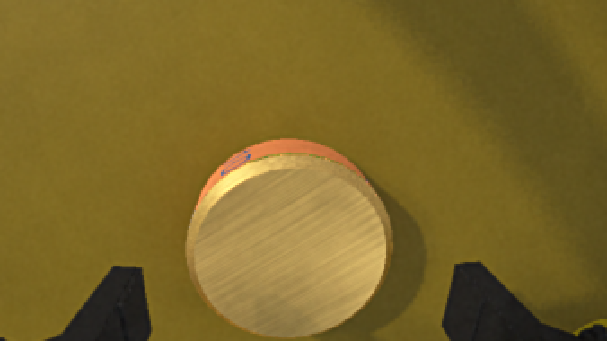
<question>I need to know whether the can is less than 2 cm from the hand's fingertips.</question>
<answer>No</answer>
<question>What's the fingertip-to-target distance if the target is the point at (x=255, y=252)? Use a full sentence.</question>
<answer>From the fingertips, the distance to the point at (x=255, y=252) comes to 4.6 cm.</answer>
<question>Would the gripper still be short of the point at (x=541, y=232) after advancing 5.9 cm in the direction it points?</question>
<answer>Yes</answer>
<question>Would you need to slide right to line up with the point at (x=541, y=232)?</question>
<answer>Yes</answer>
